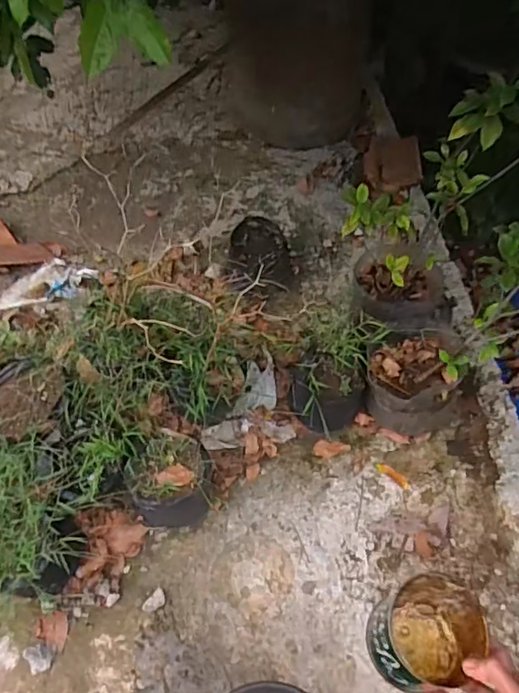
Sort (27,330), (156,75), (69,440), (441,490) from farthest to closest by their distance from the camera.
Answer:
(156,75)
(27,330)
(441,490)
(69,440)

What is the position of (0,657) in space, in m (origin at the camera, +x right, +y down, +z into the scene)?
(-0.567, 0.680, 1.174)

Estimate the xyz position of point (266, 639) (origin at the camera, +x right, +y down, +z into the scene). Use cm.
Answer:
(1.6, 64.9, 118.9)

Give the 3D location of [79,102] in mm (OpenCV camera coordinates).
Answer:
(-810, -1096, 2414)

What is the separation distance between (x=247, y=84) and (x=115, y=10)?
116.7cm

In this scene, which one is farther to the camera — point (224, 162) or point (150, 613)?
point (224, 162)

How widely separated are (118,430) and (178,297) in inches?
20.47

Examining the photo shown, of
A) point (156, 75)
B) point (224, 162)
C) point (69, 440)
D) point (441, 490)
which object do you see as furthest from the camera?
point (156, 75)

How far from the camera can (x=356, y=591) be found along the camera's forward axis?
1232 millimetres

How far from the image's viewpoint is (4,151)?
7.237ft

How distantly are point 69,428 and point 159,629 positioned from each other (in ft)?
1.637

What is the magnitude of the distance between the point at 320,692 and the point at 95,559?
0.582m

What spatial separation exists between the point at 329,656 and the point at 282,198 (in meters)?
1.511

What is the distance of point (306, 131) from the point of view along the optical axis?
2169mm

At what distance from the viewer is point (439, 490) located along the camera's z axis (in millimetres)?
1359

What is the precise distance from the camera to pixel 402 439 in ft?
4.783

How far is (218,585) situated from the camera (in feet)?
4.118

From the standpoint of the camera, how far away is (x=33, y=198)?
82.21 inches

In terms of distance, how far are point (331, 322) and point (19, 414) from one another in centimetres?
89.4

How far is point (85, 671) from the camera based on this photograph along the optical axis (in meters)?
1.168

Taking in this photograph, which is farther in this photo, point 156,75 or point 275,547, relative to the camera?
point 156,75

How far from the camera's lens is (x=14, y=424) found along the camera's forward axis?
4.062ft

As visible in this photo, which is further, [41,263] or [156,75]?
[156,75]
